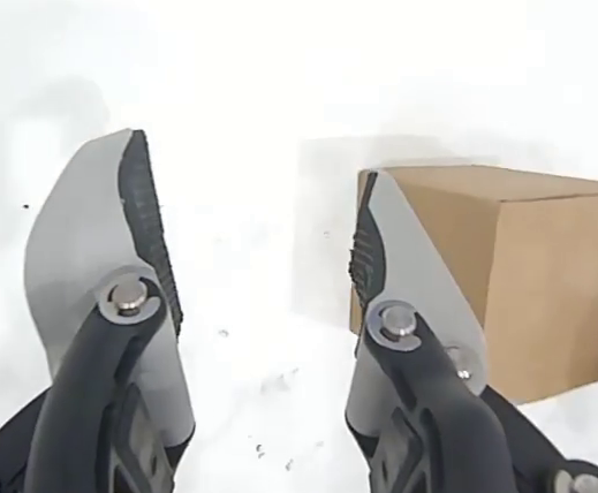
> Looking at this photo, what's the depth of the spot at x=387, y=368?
8.7 cm.
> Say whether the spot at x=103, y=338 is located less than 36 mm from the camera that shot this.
No.
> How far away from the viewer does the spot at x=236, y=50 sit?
20.7 cm.
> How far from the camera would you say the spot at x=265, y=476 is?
27.4 cm.
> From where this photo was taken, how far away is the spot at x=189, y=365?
23.5 cm.
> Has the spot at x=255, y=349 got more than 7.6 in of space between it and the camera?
Yes.
